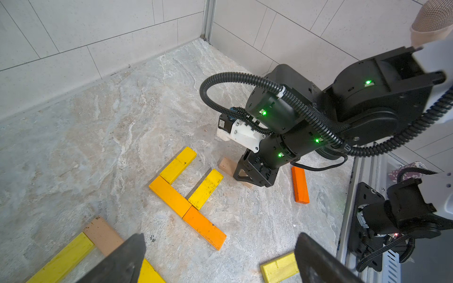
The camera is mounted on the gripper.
I need to move sideways to line up with the orange block at (x=211, y=233), and the move is 0.016 metres to the left.
Moving straight along its axis, the tool tip reaches the level of the orange block at (x=211, y=233) after 0.136 metres.
Lining my fingers up with the yellow wooden bar at (x=180, y=163) takes a sideways move of 0.088 metres to the left.
The gripper's remaining advance to be level with the yellow wooden bar at (x=180, y=163) is 0.237 metres.
